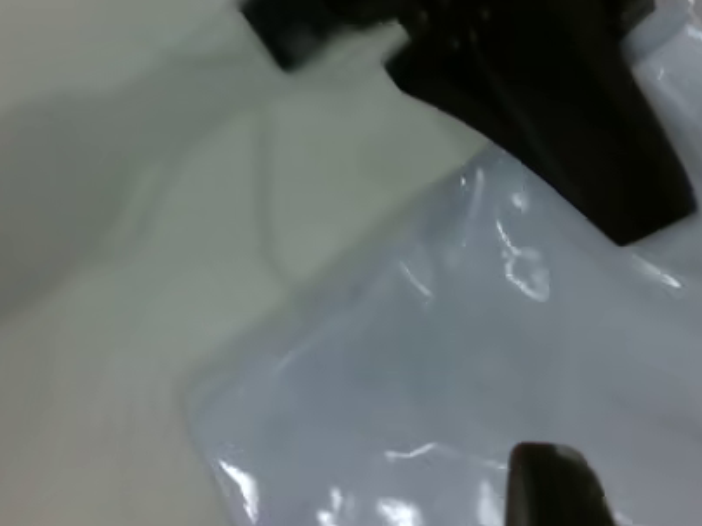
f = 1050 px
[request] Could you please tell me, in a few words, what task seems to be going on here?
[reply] Possibly handling a plastic bag
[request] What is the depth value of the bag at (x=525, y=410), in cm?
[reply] 35.6 centimetres.
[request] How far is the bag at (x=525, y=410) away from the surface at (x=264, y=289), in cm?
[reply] approx 11.6 centimetres
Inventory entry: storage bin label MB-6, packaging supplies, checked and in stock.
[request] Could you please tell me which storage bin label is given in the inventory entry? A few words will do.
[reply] MB-6
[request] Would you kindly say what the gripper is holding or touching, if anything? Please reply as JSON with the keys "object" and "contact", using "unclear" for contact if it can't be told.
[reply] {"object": "shiny, translucent plastic bag or sheet", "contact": "unclear"}
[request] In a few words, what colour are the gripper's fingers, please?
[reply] Black
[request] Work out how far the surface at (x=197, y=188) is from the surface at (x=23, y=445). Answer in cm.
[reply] Roughly 12.8 centimetres in a straight line.
